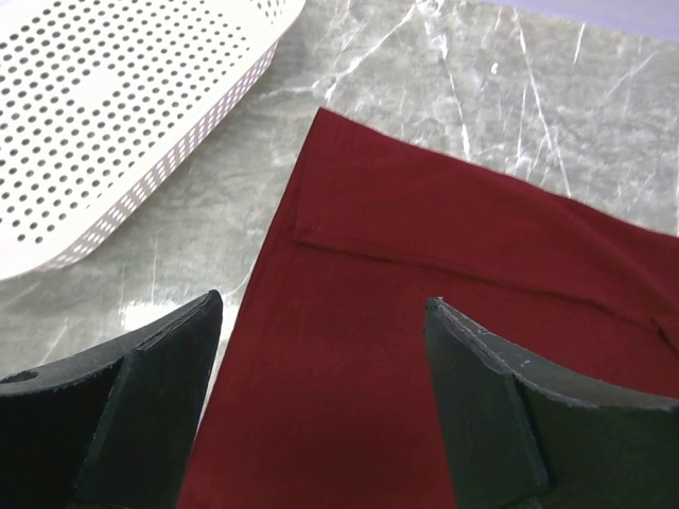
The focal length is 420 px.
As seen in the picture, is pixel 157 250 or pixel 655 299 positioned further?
pixel 655 299

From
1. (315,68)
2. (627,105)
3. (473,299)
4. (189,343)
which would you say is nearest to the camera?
(189,343)

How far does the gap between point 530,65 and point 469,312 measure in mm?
297

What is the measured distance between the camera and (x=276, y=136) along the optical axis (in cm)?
37.9

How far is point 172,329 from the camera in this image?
0.107m

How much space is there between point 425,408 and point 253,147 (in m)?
0.269

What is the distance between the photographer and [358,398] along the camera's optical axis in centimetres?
33.3

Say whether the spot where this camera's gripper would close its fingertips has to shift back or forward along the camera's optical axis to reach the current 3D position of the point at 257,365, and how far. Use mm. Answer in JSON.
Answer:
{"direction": "forward", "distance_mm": 175}

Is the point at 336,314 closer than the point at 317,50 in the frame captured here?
Yes

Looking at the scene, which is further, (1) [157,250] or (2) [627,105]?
(2) [627,105]

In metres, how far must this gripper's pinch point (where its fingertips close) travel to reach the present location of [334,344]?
0.199

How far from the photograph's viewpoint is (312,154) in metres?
0.378

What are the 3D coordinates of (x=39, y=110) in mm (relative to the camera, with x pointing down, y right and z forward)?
(-121, -246, 338)

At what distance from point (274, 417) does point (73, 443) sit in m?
0.266

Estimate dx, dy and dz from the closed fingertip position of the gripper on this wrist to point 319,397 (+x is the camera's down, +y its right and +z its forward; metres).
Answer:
(0.093, -0.008, 0.179)

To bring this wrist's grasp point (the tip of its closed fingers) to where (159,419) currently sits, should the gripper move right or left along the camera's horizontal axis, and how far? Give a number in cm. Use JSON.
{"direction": "left", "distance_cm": 3.7}

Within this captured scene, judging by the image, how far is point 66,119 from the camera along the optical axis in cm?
34.0

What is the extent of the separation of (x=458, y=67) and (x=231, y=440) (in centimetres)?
42.0

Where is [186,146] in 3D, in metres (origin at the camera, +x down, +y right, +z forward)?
(-0.085, -0.116, 0.317)

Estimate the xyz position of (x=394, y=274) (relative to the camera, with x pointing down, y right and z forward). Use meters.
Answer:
(0.015, 0.049, 0.365)

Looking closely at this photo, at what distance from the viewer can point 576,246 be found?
1.325 feet

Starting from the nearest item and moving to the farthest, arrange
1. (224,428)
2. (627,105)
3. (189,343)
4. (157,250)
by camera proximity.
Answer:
(189,343), (224,428), (157,250), (627,105)

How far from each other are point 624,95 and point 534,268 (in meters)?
0.263

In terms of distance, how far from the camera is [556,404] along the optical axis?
6.0 centimetres

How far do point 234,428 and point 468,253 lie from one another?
0.812ft

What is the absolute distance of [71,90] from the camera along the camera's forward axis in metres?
0.347

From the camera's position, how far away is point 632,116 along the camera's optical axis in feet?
1.552
